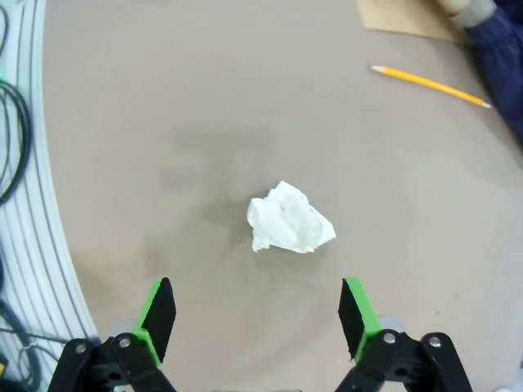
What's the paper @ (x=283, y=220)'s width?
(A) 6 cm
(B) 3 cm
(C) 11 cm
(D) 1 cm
(A) 6 cm
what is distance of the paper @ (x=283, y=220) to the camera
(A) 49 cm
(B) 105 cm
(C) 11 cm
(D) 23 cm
(D) 23 cm
